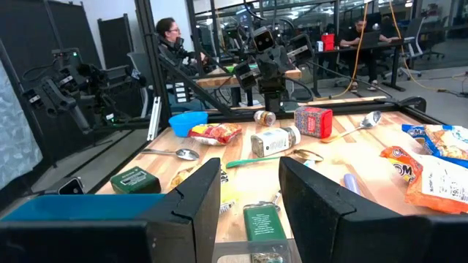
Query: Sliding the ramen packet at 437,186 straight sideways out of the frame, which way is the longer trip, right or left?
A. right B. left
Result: B
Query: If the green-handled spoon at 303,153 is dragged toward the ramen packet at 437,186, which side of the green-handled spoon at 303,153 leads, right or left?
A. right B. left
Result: A
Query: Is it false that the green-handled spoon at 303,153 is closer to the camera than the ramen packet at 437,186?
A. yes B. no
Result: A
